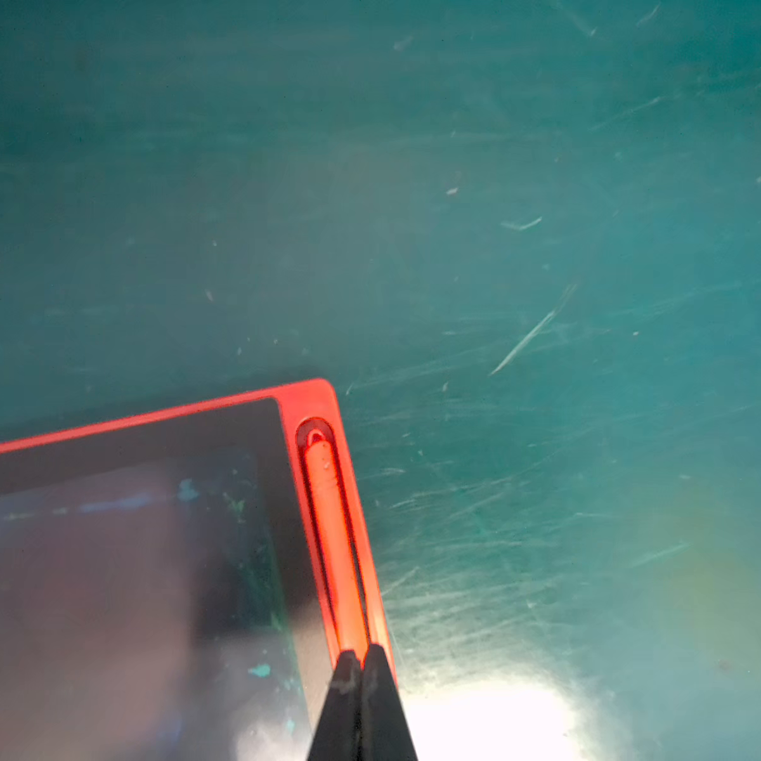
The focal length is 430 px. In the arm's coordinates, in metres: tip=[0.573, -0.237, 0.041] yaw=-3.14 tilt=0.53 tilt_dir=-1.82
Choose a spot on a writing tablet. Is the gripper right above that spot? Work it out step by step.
Writing tablet: at (311, 398)
Where the gripper would land: (352, 623)
Error right in the image ~ -0.011 m
Error up in the image ~ 0.055 m
Image right, in the arm's axes = (cos(yaw), sin(yaw)) = (cos(-3.14), sin(-3.14)) = (-1.000, -0.002)
Image up, in the arm's axes = (-sin(yaw), cos(yaw)) = (0.002, -1.000)
Move = error right * image right + error up * image up = -0.011 * (-1.000, -0.002) + 0.055 * (0.002, -1.000) = (0.011, -0.055) m
New position = tip + move = (0.573, -0.237) + (0.011, -0.055) = (0.584, -0.292) m
Distance to move = sqrt(0.011**2 + (-0.055)**2) = 0.056 m
Lined up (within 0.02 m)? 0.056 >= 0.02, so no
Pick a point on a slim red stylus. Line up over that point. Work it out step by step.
Slim red stylus: at (331, 527)
Where the gripper would land: (352, 623)
Error right in the image ~ -0.006 m
Error up in the image ~ 0.023 m
Image right, in the arm's axes = (cos(yaw), sin(yaw)) = (cos(-3.14), sin(-3.14)) = (-1.000, -0.002)
Image up, in the arm's axes = (-sin(yaw), cos(yaw)) = (0.002, -1.000)
Move = error right * image right + error up * image up = -0.006 * (-1.000, -0.002) + 0.023 * (0.002, -1.000) = (0.006, -0.023) m
New position = tip + move = (0.573, -0.237) + (0.006, -0.023) = (0.579, -0.260) m
Distance to move = sqrt(0.006**2 + (-0.023)**2) = 0.024 m
Lined up already (within 0.02 m)? 0.024 >= 0.02, so no
